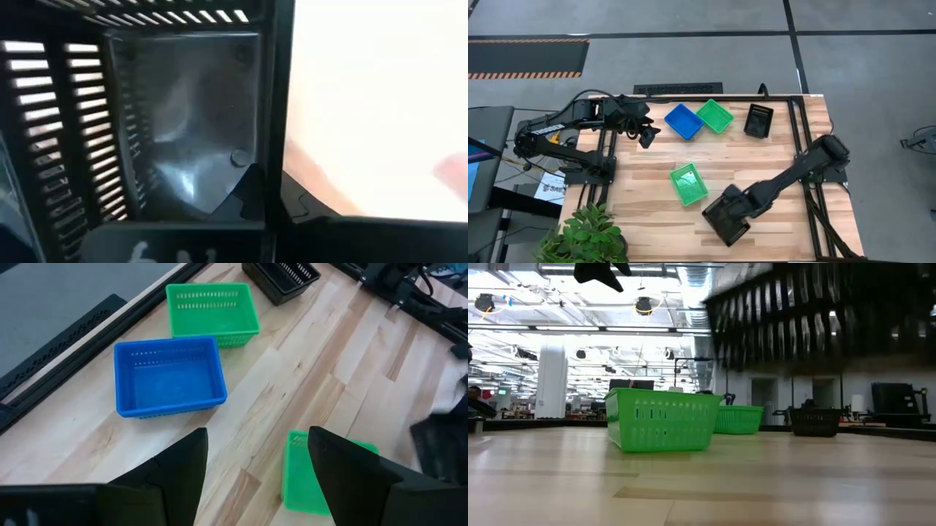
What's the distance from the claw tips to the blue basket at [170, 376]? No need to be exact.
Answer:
33 cm
